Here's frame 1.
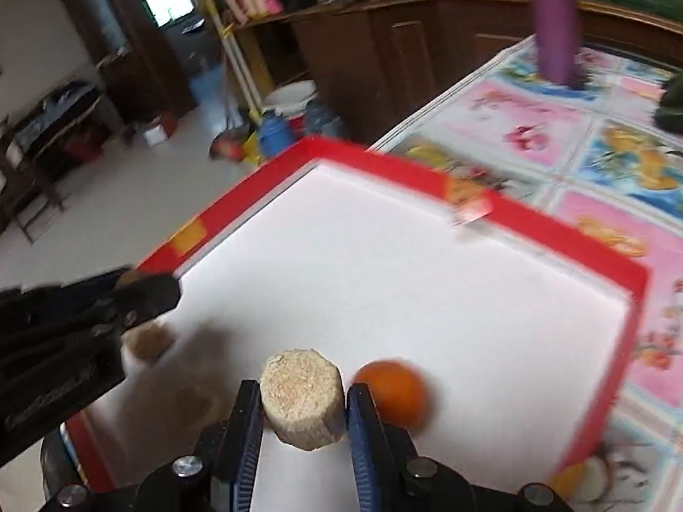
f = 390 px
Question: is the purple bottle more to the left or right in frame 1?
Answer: Right

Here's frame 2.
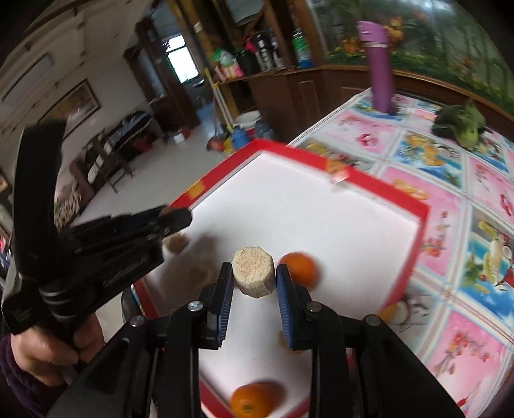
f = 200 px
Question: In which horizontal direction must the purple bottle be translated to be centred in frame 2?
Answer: Left

